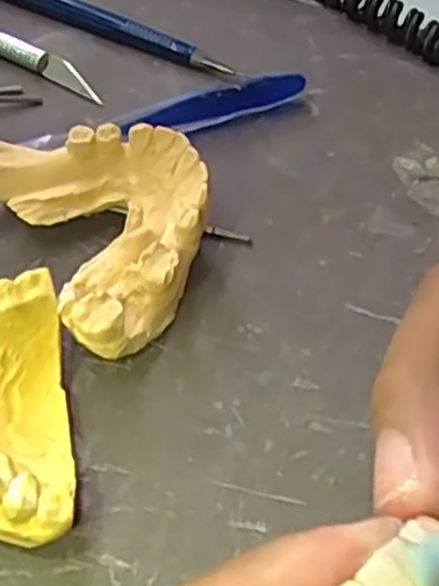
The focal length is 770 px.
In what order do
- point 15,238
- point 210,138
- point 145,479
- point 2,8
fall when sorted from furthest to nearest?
point 2,8, point 210,138, point 15,238, point 145,479

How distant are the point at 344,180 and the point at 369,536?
0.511 feet

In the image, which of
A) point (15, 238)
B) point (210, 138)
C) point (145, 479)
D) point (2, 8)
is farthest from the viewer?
point (2, 8)

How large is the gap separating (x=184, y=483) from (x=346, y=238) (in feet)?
0.29

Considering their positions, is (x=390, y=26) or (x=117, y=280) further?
(x=390, y=26)

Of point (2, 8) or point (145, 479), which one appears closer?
point (145, 479)

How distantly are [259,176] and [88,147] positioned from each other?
5.8cm

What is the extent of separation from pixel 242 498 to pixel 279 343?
42 mm

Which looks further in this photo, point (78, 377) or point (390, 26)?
point (390, 26)

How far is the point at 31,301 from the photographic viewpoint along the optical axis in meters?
0.18

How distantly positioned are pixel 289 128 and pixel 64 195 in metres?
0.09

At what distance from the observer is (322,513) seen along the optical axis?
0.587ft

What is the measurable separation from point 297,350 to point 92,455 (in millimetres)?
59

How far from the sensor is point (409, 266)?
0.23 metres

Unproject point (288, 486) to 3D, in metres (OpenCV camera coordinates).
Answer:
(0.015, 0.042, 0.182)

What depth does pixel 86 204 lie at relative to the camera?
0.21 metres

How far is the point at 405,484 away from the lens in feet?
0.38

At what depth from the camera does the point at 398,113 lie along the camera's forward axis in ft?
0.88

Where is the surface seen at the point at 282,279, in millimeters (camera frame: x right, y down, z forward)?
(17, -4, 218)

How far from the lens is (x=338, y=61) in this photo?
0.937ft

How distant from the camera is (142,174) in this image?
214 mm

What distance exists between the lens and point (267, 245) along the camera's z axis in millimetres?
225

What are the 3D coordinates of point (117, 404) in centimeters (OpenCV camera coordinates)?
(-2.4, 2.6, 18.8)
